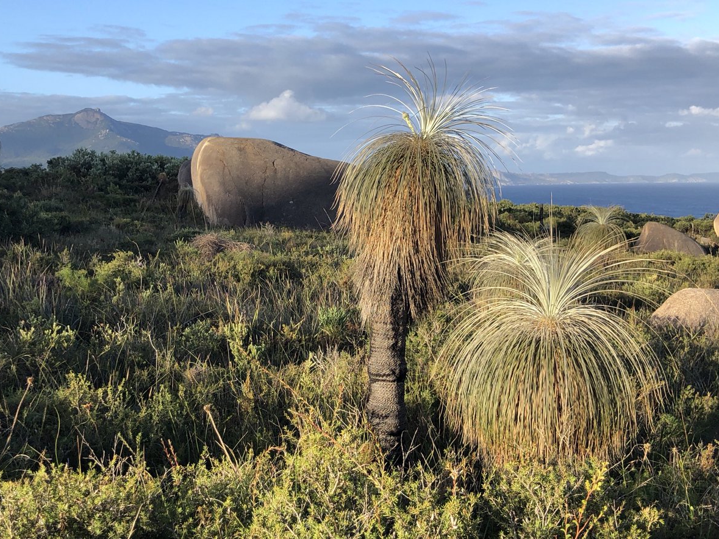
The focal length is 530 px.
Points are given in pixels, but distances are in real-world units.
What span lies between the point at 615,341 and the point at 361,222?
5.82 feet

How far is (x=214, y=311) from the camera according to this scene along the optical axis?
18.8 feet

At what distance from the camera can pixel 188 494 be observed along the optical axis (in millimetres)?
2700

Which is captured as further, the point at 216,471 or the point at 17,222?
the point at 17,222

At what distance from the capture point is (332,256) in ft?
28.6

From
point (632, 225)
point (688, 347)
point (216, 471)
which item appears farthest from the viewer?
point (632, 225)

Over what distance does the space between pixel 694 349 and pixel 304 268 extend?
4983 mm

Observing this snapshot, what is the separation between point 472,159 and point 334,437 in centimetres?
195

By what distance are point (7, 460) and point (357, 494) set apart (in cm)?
222

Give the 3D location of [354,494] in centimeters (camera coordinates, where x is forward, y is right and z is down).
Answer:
(269, -3, 115)

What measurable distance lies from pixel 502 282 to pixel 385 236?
5.26 ft

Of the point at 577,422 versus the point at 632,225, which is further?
the point at 632,225

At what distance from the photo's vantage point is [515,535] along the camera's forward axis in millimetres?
2560

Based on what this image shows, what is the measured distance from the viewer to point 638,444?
151 inches

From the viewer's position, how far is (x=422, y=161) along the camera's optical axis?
297 centimetres

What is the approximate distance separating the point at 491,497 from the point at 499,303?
128cm

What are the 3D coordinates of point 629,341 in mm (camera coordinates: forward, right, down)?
(3292, 1684, 450)

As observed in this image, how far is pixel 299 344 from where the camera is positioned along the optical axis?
17.4 feet

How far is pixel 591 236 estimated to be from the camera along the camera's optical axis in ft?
32.6

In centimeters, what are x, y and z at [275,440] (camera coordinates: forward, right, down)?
(380, -60, 123)

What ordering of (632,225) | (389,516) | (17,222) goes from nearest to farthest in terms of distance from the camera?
(389,516) → (17,222) → (632,225)

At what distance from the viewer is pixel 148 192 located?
14801 millimetres

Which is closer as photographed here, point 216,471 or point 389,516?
point 389,516
